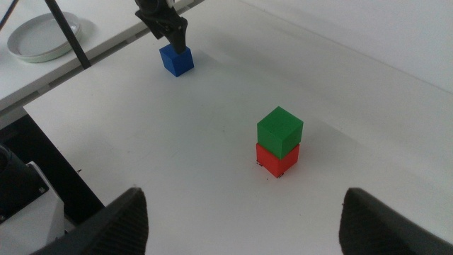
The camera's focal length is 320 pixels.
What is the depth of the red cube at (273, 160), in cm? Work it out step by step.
Actual size: about 6.6 cm
Edges: (257, 160), (296, 160)
Size in pixels = 296 - 257 = 39 px
Distance from the camera = focal length * actual size / size in pixels = 320 * 6.6 / 39 = 54.2 cm
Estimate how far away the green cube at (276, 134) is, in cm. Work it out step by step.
Actual size: about 6.7 cm
Edges: (266, 149), (292, 114)
Size in pixels = sqrt((292 - 266)^2 + (149 - 114)^2) = 44 px
Distance from the camera = focal length * actual size / size in pixels = 320 * 6.7 / 44 = 48.7 cm
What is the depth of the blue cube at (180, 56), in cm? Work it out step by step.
Actual size: about 6.5 cm
Edges: (164, 65), (190, 52)
Size in pixels = sqrt((190 - 164)^2 + (65 - 52)^2) = 29 px
Distance from the camera = focal length * actual size / size in pixels = 320 * 6.5 / 29 = 71.7 cm
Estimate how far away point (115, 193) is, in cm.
54.4
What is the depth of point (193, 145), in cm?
58.9
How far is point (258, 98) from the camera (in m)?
0.645
